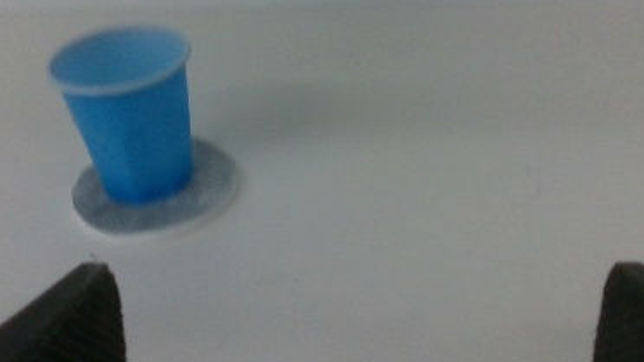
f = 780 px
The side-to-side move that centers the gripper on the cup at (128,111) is 97 mm to the left.
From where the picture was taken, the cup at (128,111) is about 374 mm away.
